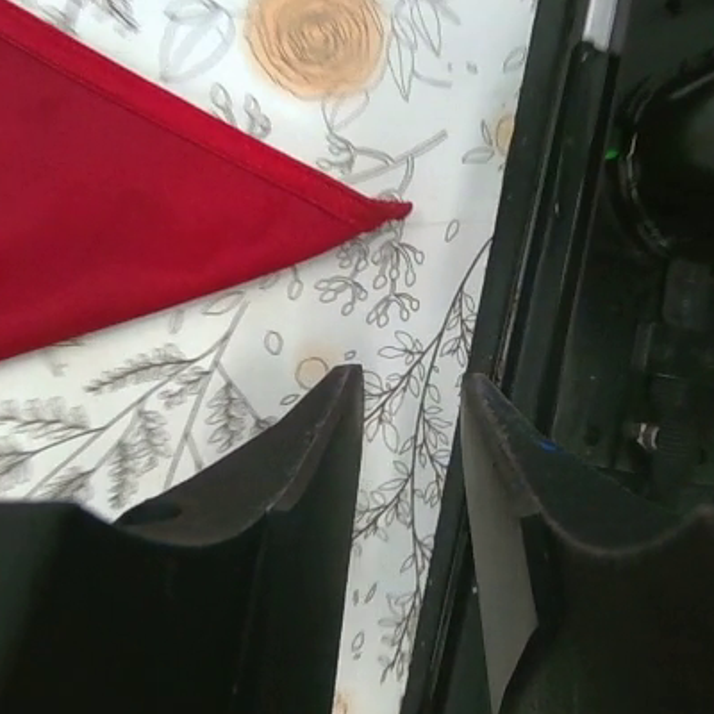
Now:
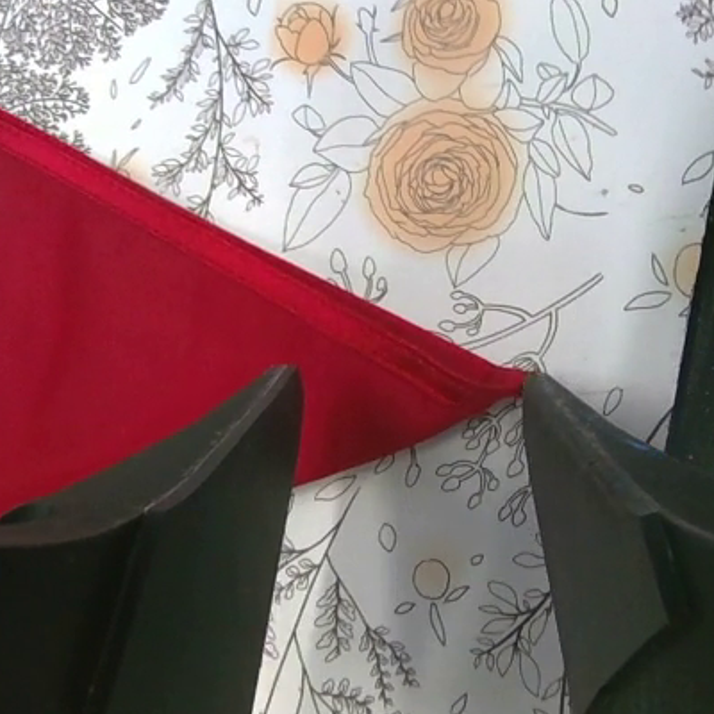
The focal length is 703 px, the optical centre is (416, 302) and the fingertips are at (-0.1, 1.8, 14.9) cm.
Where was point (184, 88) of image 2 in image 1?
out of view
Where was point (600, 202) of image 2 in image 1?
[446, 75]
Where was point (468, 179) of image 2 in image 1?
[342, 39]
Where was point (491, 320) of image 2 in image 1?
[361, 162]
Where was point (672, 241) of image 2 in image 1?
[495, 112]
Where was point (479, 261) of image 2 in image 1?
[351, 111]
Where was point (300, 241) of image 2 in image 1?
[179, 73]
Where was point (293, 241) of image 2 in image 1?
[171, 71]
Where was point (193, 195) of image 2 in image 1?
[50, 7]
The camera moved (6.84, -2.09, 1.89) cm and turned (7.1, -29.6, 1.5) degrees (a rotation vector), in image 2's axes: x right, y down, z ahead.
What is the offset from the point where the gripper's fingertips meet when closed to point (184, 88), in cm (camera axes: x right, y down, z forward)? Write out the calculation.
Same point in image 1: out of view, so can't triangulate
Depth by eye ≈ 19.8 cm
Right of the camera = (x − centre x) × depth ÷ focal length = (184 − 416) × 19.8 ÷ 703 = -6.5 cm
Down from the camera = (y − centre y) × depth ÷ focal length = (88 − 302) × 19.8 ÷ 703 = -6.0 cm
From the fingertips = (right, down, depth) − fingertips = (-6.5, -6.0, 19.8) − (-0.1, 1.8, 14.9) = (-6.4, -7.8, 4.9) cm
Between the fingers? no
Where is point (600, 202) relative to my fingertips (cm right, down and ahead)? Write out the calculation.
Same point in image 1: (446, 75)
Lens distortion: small
Without the rotation = (446, 75) rotated by (-7.1, 29.6, -1.5) degrees = (841, 134)
Parallax in x = 841 − 600 = 241 px
Pixels from centre = 841 − 416 = 425 px
Depth = (focal length × move right − pixels from centre × move ahead) ÷ parallax = (703 × 6.84 − 425 × 1.89) ÷ 241 = (4808.52 − 803.25) ÷ 241 = 4005.27 ÷ 241 = 16.6 cm
Right of the camera = (x − centre x) × depth ÷ focal length = (600 − 416) × 16.6 ÷ 703 = 4.3 cm
Down from the camera = (y − centre y) × depth ÷ focal length = (202 − 302) × 16.6 ÷ 703 = -2.4 cm
From the fingertips = (right, down, depth) − fingertips = (4.3, -2.4, 16.6) − (-0.1, 1.8, 14.9) = (4.4, -4.2, 1.7) cm
Between the fingers? no
